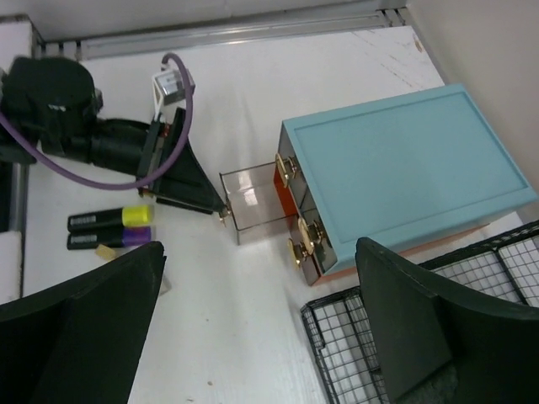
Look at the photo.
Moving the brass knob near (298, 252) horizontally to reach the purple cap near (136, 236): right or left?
left
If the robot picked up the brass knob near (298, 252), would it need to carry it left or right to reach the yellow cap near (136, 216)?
left
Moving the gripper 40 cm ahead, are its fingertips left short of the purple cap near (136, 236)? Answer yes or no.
no
